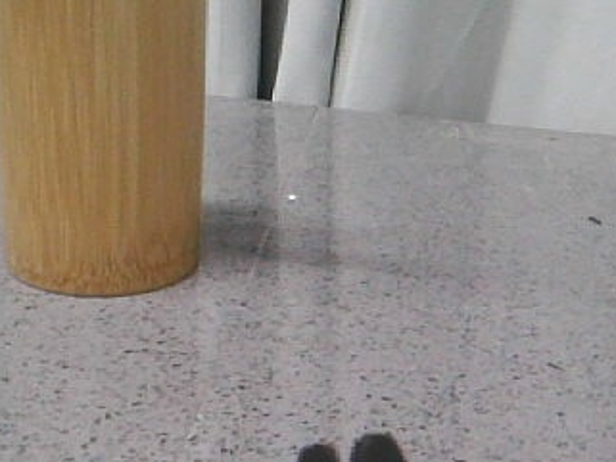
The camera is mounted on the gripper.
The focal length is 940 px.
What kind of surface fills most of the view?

A grey speckled stone-like countertop

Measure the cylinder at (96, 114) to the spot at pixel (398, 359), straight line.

13.8 centimeters

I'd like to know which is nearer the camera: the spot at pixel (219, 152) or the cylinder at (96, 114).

the cylinder at (96, 114)

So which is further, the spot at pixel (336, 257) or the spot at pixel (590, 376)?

the spot at pixel (336, 257)

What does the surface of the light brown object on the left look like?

It has fine vertical grain lines, like bamboo or wood.

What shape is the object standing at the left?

An upright cylinder

